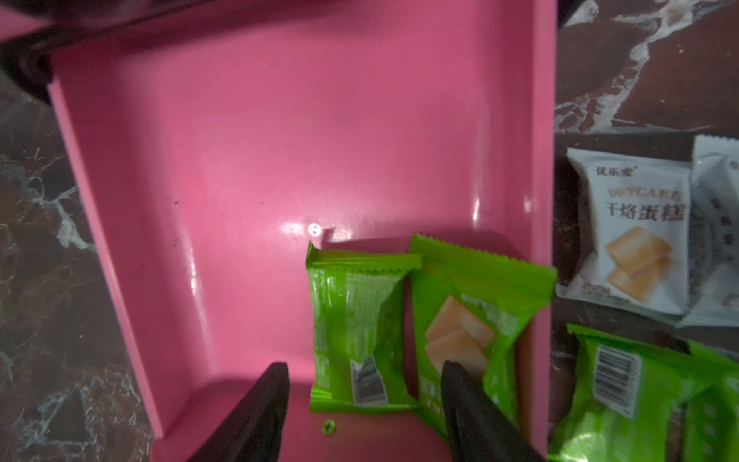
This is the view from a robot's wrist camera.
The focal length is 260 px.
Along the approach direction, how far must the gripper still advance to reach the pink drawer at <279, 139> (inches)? Approx. 2.3 inches.
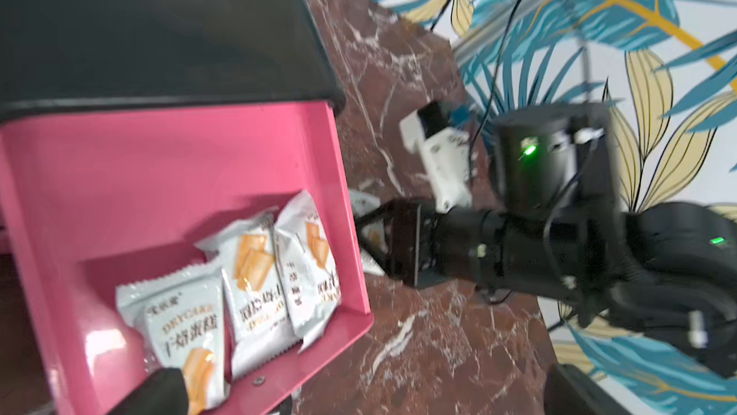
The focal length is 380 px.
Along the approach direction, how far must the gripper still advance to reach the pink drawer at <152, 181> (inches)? Approx. 4.5 inches.
